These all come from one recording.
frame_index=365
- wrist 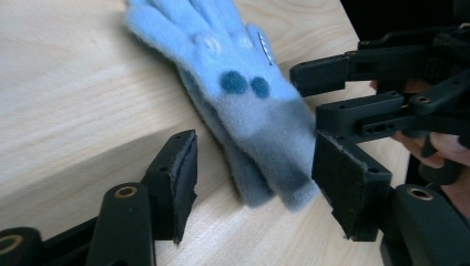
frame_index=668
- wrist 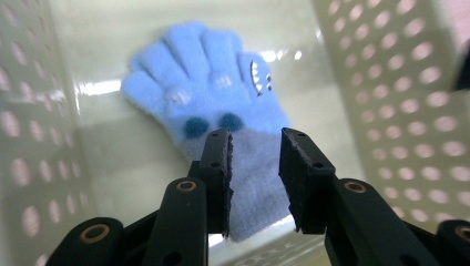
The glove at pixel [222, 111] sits 144 mm from the camera.
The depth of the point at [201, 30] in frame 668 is 162 mm.
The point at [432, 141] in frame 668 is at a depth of 149 mm.
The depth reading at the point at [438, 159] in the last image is 148 mm.
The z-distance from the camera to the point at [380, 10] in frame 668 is 159 mm.
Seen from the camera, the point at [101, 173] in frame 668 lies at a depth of 143 mm.
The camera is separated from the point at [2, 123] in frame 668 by 72 mm.
